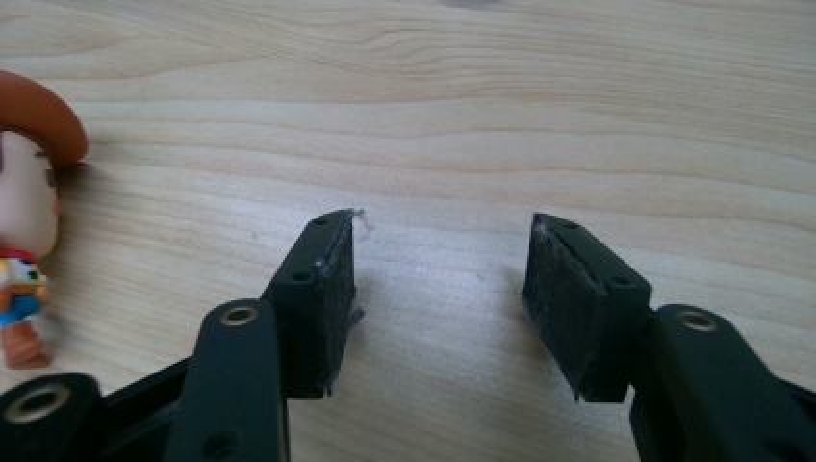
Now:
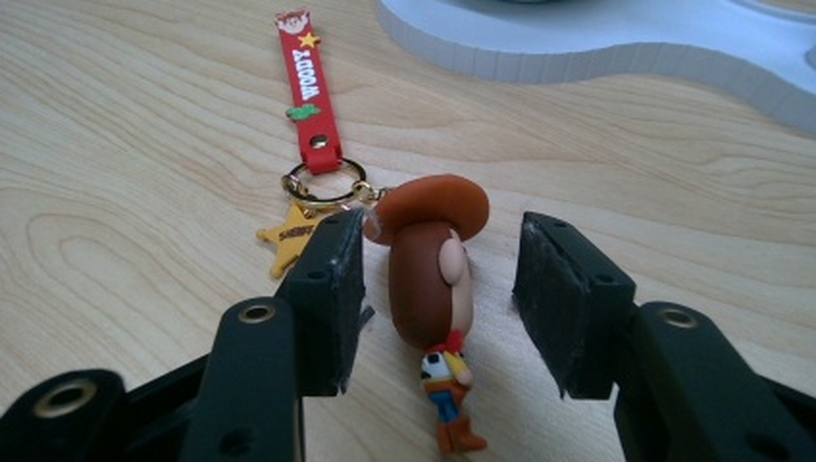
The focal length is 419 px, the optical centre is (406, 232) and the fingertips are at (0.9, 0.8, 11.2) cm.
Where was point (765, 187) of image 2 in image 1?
[415, 55]
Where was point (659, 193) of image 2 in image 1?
[315, 76]
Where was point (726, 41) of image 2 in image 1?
out of view
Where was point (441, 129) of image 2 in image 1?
[99, 51]
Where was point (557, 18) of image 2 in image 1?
out of view
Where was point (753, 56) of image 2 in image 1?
out of view
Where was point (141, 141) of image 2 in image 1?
out of view
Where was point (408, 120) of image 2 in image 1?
[63, 46]
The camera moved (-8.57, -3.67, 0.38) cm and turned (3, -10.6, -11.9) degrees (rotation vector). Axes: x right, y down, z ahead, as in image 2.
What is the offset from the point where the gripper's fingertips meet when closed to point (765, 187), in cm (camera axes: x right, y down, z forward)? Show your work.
In image 1: (415, 55)
Lens distortion: small
Without the rotation = (415, 55) rotated by (-3, 10.6, 11.9) degrees = (527, 89)
Parallax in x = 527 - 765 = -238 px
Pixels from centre = 527 - 406 = 121 px
Depth = (focal length * move right - pixels from centre * move ahead) / parallax = (419 * (-8.57) - 121 * 0.38) / (-238) = (-3590.83 - 45.98) / (-238) = -3636.81 / (-238) = 15.3 cm
Right of the camera ~ 13.3 cm
Down from the camera ~ -1.6 cm
From the fingertips = (right, down, depth) - fingertips = (13.3, -1.6, 15.3) - (0.9, 0.8, 11.2) = (12.4, -2.4, 4.1) cm
Would the fingertips close on that exact spot? no
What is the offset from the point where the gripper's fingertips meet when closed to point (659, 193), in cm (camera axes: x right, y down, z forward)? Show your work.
In image 1: (315, 76)
Lens distortion: small
Without the rotation = (315, 76) rotated by (-3, 10.6, 11.9) degrees = (425, 96)
Parallax in x = 425 - 659 = -234 px
Pixels from centre = 425 - 406 = 19 px
Depth = (focal length * move right - pixels from centre * move ahead) / parallax = (419 * (-8.57) - 19 * 0.38) / (-234) = (-3590.83 - 7.22) / (-234) = -3598.05 / (-234) = 15.4 cm
Right of the camera = (x - centre x) * depth / focal length = (659 - 406) * 15.4 / 419 = 9.3 cm
Down from the camera = (y - centre y) * depth / focal length = (193 - 232) * 15.4 / 419 = -1.4 cm
From the fingertips = (right, down, depth) - fingertips = (9.3, -1.4, 15.4) - (0.9, 0.8, 11.2) = (8.4, -2.2, 4.2) cm
Would the fingertips close on that exact spot? no
